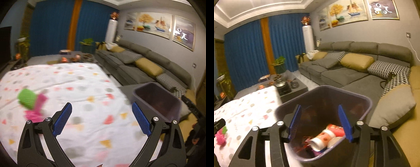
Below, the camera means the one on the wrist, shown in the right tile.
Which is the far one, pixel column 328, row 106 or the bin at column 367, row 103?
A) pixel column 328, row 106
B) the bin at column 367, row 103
A)
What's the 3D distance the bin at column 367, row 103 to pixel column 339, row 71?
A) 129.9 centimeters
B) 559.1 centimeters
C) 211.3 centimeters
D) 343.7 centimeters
A)
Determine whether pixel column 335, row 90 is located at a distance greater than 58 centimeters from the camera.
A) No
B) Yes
A)
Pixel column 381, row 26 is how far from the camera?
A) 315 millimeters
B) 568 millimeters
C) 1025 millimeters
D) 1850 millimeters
C)
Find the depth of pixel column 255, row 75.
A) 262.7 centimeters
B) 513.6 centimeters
A)
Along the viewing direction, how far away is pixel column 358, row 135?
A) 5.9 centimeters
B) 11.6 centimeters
A)
